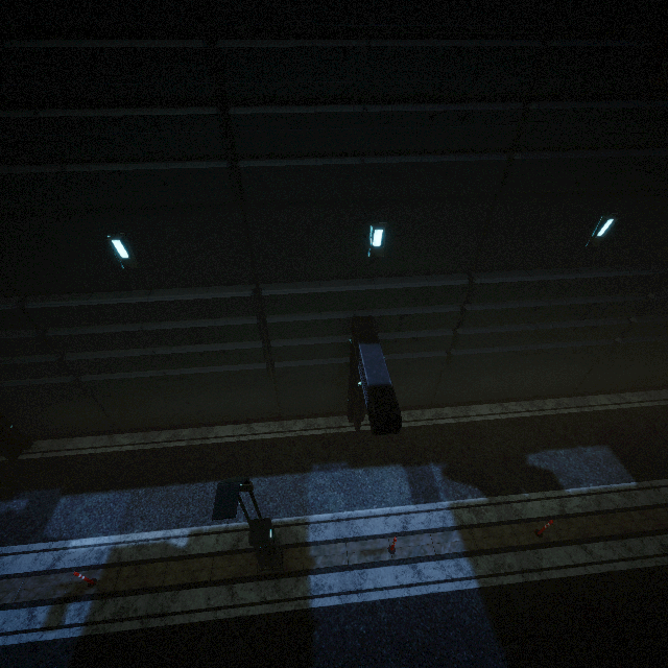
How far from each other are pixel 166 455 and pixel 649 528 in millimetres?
15498

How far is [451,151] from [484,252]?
294cm

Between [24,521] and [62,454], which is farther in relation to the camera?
[62,454]

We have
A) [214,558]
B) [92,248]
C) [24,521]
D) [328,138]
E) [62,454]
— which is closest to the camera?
[328,138]

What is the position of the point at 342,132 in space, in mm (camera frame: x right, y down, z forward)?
(176, -4018, 6645)

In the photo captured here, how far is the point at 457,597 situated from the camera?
28.7 ft

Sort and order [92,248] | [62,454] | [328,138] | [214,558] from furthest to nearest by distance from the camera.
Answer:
[62,454] > [214,558] > [92,248] > [328,138]

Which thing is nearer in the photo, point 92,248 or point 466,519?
point 92,248

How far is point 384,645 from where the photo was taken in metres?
8.05

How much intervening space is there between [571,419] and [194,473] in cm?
1404

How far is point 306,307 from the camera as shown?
30.7ft

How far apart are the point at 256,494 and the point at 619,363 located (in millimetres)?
14163

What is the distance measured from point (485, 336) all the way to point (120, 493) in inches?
506

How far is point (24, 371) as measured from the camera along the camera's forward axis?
991 centimetres

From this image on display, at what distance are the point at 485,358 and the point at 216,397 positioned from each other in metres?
9.50

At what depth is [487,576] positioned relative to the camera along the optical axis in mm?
9086

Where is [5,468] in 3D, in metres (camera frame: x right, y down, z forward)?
(-11.23, 4.59, 11.42)

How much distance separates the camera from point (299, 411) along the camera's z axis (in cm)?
1283

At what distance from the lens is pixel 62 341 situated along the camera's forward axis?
9344 mm

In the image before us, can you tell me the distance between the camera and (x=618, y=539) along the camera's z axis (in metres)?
9.80

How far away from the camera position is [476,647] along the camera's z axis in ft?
26.3

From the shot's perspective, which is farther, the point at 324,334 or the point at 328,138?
the point at 324,334

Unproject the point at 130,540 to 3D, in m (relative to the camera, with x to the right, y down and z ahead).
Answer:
(-5.94, 6.03, 9.77)
